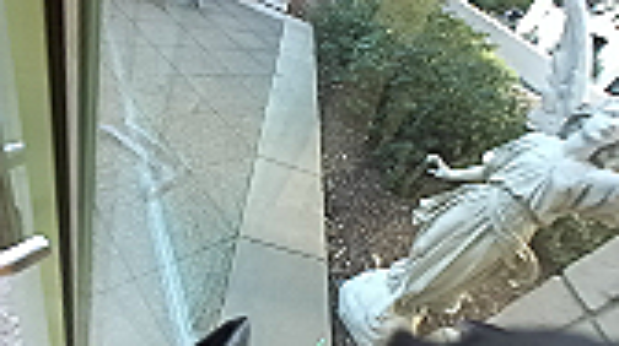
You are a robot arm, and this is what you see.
Input: How far apart, point to point, are the pale winged statue @ x=488, y=207 and the spot at pixel x=385, y=215?
Output: Approx. 1.10 meters.
Input: Distance from the spot at pixel x=385, y=233 to the spot at pixel x=366, y=178?
Output: Approx. 0.38 meters.
Input: The pale winged statue @ x=488, y=207 is how far from the camera?
Output: Approx. 0.98 meters.
Input: The spot at pixel x=222, y=163 further away than the spot at pixel x=385, y=233? (Y/N)
Output: N.
Input: Can you tell how much farther the camera is from the spot at pixel x=385, y=215 than from the spot at pixel x=267, y=233?
Output: Approx. 0.48 meters.
Input: How far is the spot at pixel x=366, y=178 from me, looking through this camera?
Output: Approx. 2.14 meters.
Input: How far is it from the spot at pixel x=237, y=237 over to the spot at pixel x=222, y=163?
Output: Approx. 0.36 meters.
Input: If I'm looking through this camera, how far away is the spot at pixel x=528, y=237?
Output: Approx. 0.95 meters.
